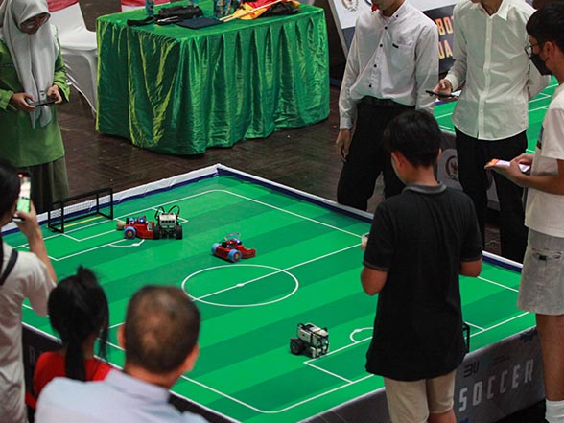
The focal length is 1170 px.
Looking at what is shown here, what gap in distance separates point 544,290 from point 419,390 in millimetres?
891

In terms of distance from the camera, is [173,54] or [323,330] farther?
[173,54]

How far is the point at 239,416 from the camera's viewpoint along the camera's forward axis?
15.7 feet

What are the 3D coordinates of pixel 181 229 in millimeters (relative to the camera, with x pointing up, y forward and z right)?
(-102, 6538, -560)

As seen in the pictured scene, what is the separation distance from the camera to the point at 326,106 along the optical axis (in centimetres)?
988

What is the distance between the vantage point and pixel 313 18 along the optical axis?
31.4 feet

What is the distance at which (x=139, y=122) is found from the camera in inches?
358

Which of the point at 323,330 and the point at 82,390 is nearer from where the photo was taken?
the point at 82,390

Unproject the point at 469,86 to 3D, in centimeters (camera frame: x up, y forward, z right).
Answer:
(67, 636, 101)

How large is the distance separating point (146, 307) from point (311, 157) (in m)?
6.20

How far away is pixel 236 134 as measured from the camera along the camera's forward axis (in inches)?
363

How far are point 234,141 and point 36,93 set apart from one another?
3055 mm

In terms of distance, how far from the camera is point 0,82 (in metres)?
6.28

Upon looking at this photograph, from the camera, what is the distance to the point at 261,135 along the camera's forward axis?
938 cm

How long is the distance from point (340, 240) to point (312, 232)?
189mm

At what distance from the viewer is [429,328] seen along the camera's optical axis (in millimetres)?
4242

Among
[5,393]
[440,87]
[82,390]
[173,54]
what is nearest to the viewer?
[82,390]

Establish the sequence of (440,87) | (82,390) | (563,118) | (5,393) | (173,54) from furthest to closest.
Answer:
1. (173,54)
2. (440,87)
3. (563,118)
4. (5,393)
5. (82,390)

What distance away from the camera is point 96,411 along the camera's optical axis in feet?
8.65

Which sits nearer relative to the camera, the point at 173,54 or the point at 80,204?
the point at 80,204

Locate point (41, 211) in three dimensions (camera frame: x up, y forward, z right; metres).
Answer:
(0.00, 6.58, -1.36)

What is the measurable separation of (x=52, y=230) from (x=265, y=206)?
1.29 m

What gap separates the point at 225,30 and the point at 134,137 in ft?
3.67
